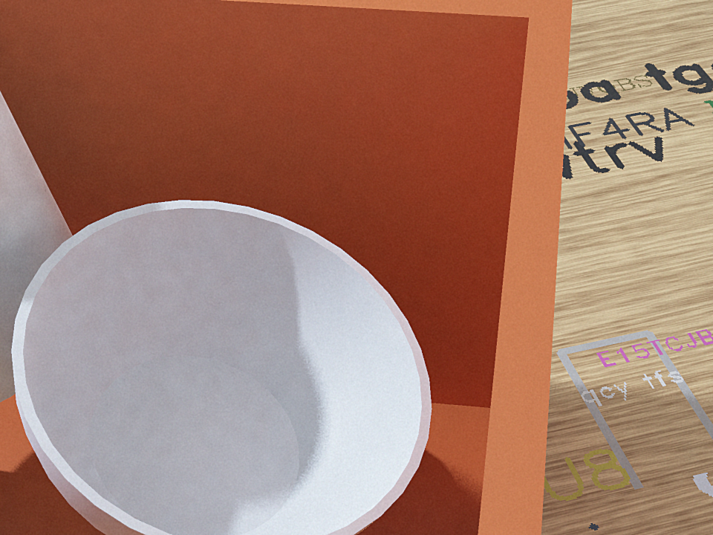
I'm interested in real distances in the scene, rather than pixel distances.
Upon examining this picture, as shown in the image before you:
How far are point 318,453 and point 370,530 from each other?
7.5cm

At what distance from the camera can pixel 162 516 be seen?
0.445 metres

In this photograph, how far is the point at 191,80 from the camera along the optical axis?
501 millimetres

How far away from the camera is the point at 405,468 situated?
428mm

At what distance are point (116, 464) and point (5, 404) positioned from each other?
0.480 feet

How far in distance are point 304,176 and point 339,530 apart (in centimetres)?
15.0

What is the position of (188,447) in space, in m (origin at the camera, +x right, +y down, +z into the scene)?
(-0.050, 0.054, 0.462)

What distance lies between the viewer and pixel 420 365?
452mm

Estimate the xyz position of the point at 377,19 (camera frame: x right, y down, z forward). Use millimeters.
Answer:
(7, -76, 478)

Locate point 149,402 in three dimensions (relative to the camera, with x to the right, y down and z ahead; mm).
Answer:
(-62, 41, 468)

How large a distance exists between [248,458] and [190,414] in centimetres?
2.2

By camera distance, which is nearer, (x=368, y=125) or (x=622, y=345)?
(x=368, y=125)

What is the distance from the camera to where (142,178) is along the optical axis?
53.0 cm

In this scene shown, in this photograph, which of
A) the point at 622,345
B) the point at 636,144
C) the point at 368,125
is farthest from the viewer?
the point at 636,144

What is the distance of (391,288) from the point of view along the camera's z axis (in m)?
0.547

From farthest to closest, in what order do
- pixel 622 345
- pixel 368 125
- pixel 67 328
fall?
pixel 622 345, pixel 368 125, pixel 67 328

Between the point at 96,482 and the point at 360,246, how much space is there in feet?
0.455

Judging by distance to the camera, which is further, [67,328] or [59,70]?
[59,70]

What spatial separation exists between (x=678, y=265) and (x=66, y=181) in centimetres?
25.9

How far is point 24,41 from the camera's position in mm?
500

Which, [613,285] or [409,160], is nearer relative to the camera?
[409,160]

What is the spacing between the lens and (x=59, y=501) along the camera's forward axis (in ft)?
1.790

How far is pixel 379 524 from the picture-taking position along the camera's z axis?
21.08 inches
